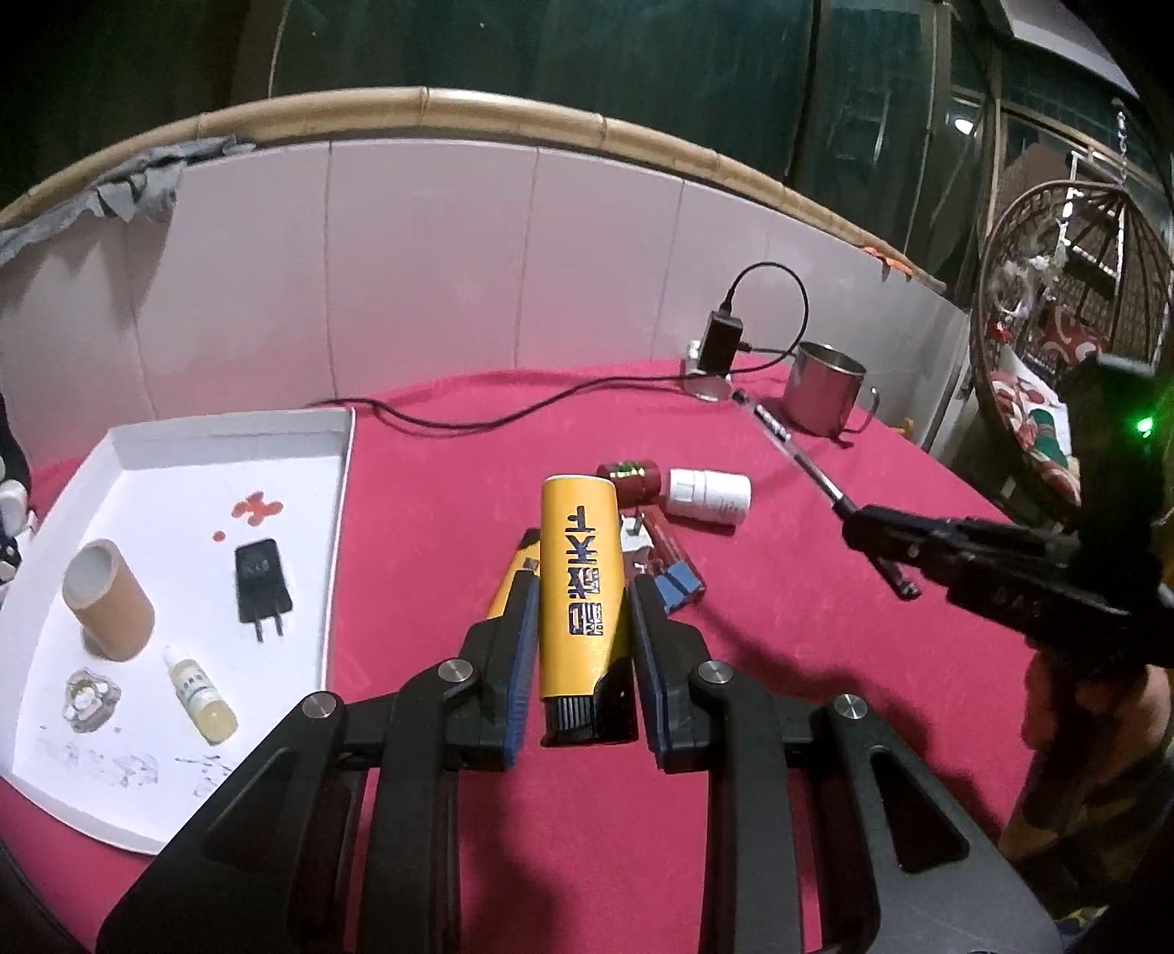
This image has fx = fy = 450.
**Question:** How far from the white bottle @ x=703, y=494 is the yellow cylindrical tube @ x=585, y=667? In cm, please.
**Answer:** About 22.2 cm.

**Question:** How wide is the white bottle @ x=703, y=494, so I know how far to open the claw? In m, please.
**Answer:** Maybe 0.035 m.

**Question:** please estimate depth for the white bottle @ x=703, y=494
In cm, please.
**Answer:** It's 30.5 cm away.

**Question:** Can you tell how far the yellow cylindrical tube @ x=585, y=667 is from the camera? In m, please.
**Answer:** I'd estimate 0.102 m.

